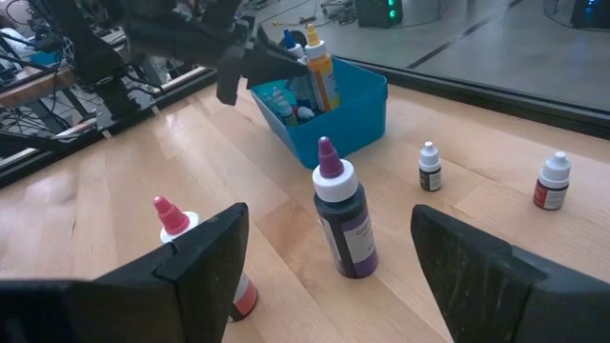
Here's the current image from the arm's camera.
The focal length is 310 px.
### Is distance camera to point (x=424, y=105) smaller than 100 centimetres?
yes

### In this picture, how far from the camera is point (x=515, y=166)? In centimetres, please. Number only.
27.8

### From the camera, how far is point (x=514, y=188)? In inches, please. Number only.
10.3

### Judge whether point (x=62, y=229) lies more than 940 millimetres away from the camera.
no

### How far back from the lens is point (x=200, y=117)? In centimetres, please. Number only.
58.5

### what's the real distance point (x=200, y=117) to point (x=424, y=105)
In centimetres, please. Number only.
40.0

